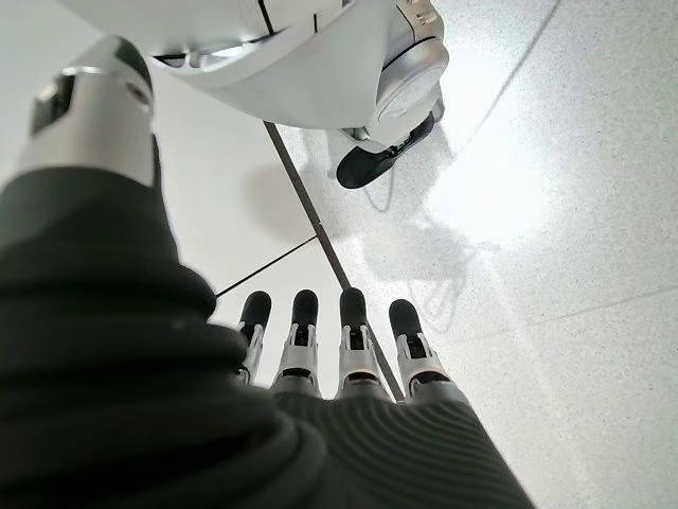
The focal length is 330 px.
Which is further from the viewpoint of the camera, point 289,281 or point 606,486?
point 606,486

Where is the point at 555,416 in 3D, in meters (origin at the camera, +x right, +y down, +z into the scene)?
(0.399, 0.303, 0.572)

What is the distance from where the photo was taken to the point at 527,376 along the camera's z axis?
1.879 ft

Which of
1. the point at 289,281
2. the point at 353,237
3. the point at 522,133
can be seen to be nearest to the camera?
the point at 289,281

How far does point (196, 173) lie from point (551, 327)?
0.578m

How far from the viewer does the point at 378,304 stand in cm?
62.4

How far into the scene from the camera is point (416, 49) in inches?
9.35

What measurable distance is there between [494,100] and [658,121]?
0.671ft

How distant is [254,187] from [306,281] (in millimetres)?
147

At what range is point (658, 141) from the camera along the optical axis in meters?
0.462

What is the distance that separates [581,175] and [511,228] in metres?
0.114

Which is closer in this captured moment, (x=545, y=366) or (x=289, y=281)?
(x=289, y=281)

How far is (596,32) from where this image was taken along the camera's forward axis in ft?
1.504

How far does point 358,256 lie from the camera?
24.29 inches

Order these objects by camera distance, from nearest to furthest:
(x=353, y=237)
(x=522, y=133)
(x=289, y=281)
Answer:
(x=289, y=281) → (x=522, y=133) → (x=353, y=237)

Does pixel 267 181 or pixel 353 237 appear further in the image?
pixel 353 237

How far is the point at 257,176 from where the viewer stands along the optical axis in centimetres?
45.6

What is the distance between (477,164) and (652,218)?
24.0 cm

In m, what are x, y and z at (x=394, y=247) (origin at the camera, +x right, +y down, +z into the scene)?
(0.139, 0.023, 0.595)

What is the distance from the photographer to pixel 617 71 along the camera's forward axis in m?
0.460

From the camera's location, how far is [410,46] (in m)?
0.237

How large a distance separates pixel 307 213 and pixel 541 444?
56.4cm

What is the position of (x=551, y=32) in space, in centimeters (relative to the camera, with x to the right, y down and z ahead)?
(32.4, -28.0, 47.4)
